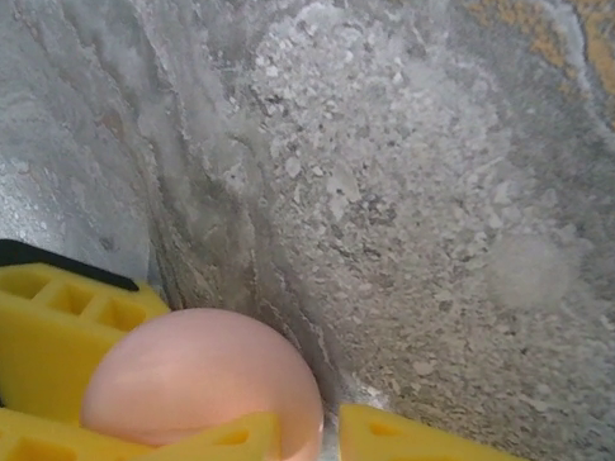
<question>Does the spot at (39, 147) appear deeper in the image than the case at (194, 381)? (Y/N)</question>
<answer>Y</answer>
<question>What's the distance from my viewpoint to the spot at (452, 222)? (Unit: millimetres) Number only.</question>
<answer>81</answer>
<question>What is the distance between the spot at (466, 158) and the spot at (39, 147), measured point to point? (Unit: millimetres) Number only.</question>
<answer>151</answer>
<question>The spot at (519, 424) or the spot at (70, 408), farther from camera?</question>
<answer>spot at (70, 408)</answer>
